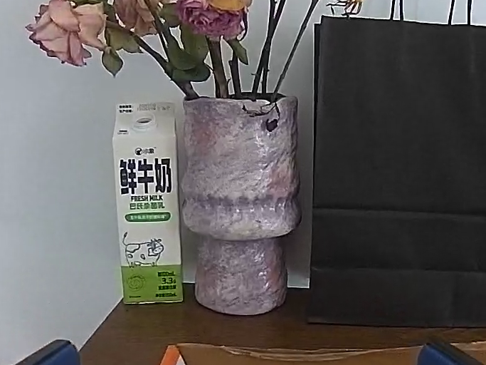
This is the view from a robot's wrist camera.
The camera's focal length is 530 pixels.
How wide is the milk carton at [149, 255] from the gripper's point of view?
71 millimeters
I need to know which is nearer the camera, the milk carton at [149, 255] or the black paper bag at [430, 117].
The black paper bag
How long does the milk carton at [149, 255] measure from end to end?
235 millimeters
